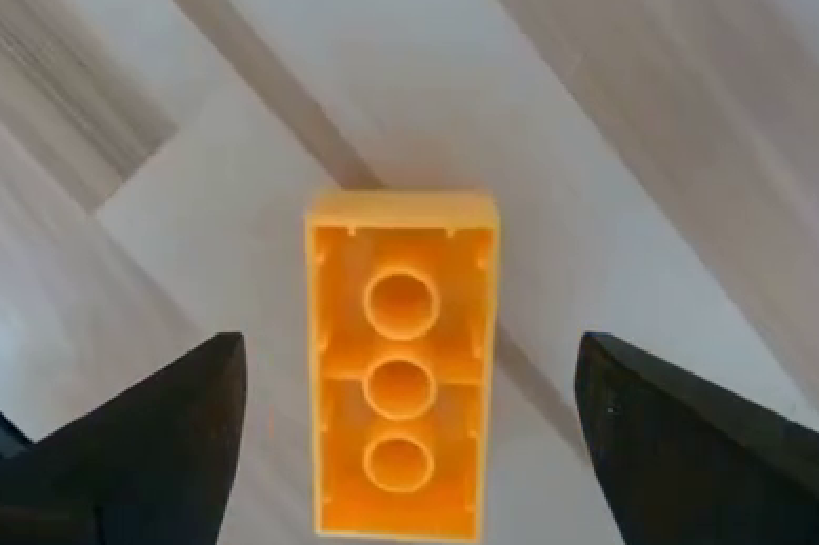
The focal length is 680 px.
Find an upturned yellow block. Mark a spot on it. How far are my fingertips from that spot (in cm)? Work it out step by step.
Where the fingertips would meet: at (417, 363), depth ~ 10.9 cm
Upturned yellow block: at (398, 394), depth ~ 11.5 cm
Forward = object depth - fingertip depth = 11.5 - 10.9 = 0.6 cm
Right of the fingertips ~ -0.3 cm
Down from the fingertips ~ 0.6 cm
Total distance = sqrt(forward**2 + right**2 + down**2) = sqrt(0.6**2 + (-0.3)**2 + 0.6**2) = 0.9 cm
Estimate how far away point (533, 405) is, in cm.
14.3
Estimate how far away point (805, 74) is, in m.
0.117
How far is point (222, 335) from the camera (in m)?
0.105
